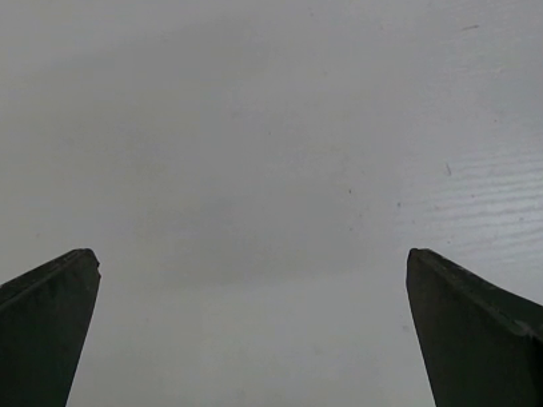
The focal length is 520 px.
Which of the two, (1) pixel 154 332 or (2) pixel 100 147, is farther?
(2) pixel 100 147

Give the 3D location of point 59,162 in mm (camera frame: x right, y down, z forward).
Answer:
(-145, -28, 355)

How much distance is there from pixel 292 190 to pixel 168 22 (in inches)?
5.88

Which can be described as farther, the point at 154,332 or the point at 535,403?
the point at 154,332

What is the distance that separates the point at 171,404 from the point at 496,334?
25.4 centimetres

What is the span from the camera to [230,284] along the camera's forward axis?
0.311 metres

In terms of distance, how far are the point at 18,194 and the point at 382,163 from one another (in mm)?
246

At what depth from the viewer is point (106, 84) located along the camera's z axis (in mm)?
358

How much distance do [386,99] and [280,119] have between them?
0.212ft

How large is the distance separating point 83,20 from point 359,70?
20.3 cm

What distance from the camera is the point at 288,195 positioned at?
12.34 inches

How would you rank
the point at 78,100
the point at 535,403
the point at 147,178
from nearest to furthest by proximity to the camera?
the point at 535,403
the point at 147,178
the point at 78,100

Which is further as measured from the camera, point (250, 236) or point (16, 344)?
point (250, 236)

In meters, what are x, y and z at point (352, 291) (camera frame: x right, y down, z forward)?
(0.046, 0.050, 0.294)

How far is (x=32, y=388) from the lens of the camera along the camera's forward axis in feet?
0.364

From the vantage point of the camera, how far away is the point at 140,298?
0.322 meters

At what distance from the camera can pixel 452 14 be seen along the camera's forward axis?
12.30 inches

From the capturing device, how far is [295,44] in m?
0.332

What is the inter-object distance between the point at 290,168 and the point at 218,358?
12.0 cm

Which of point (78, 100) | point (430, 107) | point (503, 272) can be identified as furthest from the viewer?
point (78, 100)

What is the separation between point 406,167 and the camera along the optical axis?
0.301 meters

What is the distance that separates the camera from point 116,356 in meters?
0.319

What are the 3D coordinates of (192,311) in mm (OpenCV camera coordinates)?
(-47, 65, 313)
